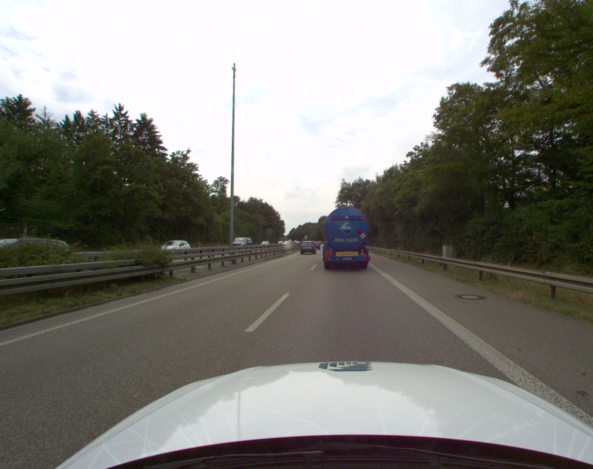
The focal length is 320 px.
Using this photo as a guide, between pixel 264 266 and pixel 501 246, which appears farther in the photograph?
pixel 264 266

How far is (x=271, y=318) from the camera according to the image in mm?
6632

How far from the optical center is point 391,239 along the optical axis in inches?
1868

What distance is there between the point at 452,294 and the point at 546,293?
232 centimetres

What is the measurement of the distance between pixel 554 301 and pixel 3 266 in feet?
43.2

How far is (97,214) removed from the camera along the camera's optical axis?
116 ft

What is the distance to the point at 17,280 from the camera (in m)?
8.10

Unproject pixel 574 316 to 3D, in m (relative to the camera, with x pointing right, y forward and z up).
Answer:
(5.47, 5.57, -1.59)

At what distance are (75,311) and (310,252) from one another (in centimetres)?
3109

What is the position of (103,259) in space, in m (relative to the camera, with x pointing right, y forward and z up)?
(-5.98, 11.15, -0.82)

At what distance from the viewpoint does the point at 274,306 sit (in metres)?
7.92

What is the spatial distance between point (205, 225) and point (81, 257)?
4919 centimetres

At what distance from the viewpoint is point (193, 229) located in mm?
57566

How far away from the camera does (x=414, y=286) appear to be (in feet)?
34.8

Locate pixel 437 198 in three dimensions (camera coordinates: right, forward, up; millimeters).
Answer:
(11175, 24042, 2835)

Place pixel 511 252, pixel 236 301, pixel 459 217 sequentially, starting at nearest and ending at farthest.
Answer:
pixel 236 301, pixel 511 252, pixel 459 217

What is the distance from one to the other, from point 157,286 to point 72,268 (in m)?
2.92

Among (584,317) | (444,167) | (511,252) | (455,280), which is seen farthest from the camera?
(444,167)

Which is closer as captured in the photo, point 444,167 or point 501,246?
point 501,246

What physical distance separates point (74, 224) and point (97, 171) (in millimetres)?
5537

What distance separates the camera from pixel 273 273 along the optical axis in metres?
16.5

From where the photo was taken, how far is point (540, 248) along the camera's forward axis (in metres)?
12.6
